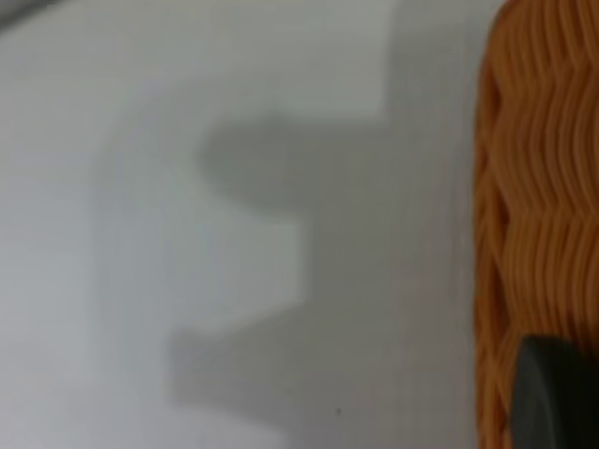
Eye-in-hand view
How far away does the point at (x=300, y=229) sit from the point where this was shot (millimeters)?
265 mm
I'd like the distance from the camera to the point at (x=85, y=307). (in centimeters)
26.8 cm
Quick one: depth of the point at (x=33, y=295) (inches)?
10.6 in
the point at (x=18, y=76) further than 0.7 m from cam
No
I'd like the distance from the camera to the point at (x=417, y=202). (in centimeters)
26.4 cm
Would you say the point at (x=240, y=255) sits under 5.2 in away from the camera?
No
